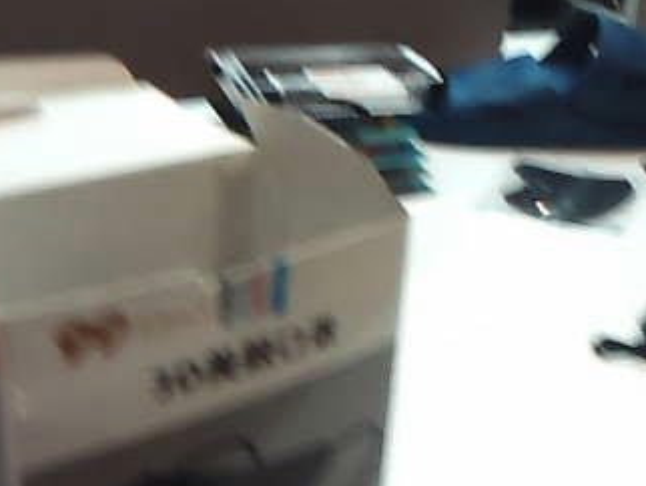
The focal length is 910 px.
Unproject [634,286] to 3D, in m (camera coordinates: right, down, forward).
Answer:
(0.206, 0.029, 0.585)

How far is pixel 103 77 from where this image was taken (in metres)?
0.389

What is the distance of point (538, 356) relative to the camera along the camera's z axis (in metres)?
0.507

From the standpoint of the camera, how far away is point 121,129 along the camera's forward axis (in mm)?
344

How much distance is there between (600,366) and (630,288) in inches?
4.07

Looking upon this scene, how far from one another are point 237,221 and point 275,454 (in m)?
0.096

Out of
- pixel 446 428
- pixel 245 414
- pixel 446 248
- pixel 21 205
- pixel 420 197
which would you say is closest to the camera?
pixel 245 414

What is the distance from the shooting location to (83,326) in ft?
0.752

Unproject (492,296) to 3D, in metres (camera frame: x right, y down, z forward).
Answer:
(0.107, 0.034, 0.571)

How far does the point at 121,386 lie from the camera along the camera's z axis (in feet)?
0.790

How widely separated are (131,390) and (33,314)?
34 mm

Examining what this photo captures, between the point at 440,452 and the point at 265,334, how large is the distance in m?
0.200

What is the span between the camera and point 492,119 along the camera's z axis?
812mm

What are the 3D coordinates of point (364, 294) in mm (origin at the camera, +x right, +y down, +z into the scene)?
(12, 16, 278)

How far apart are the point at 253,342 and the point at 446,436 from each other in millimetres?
211

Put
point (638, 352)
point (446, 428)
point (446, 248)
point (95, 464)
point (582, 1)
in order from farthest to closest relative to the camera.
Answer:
point (582, 1), point (446, 248), point (638, 352), point (446, 428), point (95, 464)

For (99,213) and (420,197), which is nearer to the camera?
(99,213)

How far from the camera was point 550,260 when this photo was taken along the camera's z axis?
0.617 metres

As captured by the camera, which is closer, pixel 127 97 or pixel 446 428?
pixel 127 97

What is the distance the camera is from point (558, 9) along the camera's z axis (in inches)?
54.55

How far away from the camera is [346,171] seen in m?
0.289

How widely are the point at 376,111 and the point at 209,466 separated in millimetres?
497

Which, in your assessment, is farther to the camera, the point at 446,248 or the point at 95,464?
the point at 446,248
